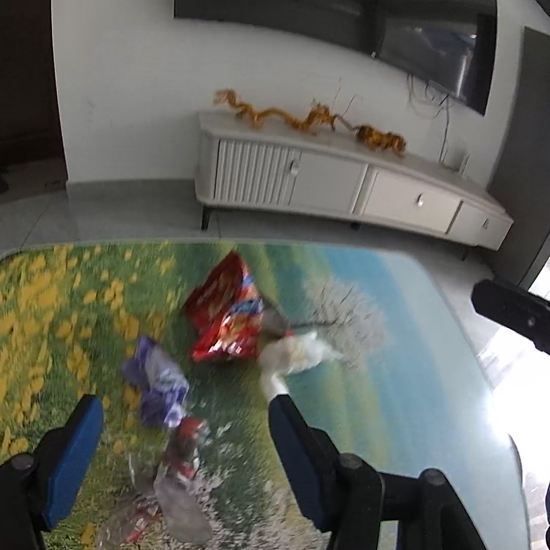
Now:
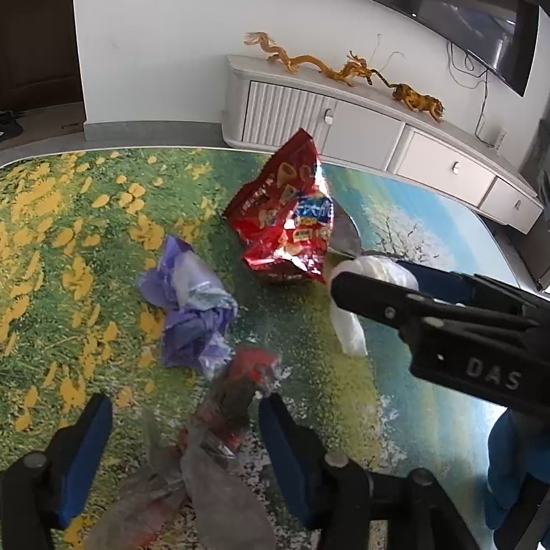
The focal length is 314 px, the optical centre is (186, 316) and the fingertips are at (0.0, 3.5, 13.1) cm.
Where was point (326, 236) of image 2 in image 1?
[257, 324]
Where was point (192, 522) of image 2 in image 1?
[166, 526]
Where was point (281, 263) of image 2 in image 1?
[220, 351]
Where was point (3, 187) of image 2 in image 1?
[8, 277]
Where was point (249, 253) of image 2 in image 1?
[198, 343]
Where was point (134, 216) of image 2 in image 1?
[116, 311]
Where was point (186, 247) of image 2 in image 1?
[153, 342]
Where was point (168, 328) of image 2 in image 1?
[143, 402]
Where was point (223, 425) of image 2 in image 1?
[180, 462]
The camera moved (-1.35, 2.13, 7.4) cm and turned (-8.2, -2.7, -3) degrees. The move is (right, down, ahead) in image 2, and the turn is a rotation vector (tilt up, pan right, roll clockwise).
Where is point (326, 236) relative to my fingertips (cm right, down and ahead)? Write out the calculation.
Match in image 1: (257, 324)
Lens distortion: too large to triangulate
Depth ≈ 16.1 cm
Right of the camera ≈ 7.9 cm
Down from the camera ≈ -4.5 cm
Offset = (right, down, depth) - fingertips = (7.9, -4.5, 16.1) - (0.0, 3.5, 13.1) = (7.9, -8.0, 3.0) cm
Between the fingers? no
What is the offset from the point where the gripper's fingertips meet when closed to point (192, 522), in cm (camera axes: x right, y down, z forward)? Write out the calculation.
Match in image 1: (166, 526)
Lens distortion: too large to triangulate
Depth ≈ 11.1 cm
Right of the camera ≈ 0.3 cm
Down from the camera ≈ 8.6 cm
Offset = (right, down, depth) - fingertips = (0.3, 8.6, 11.1) - (0.0, 3.5, 13.1) = (0.3, 5.1, -2.0) cm
Between the fingers? no
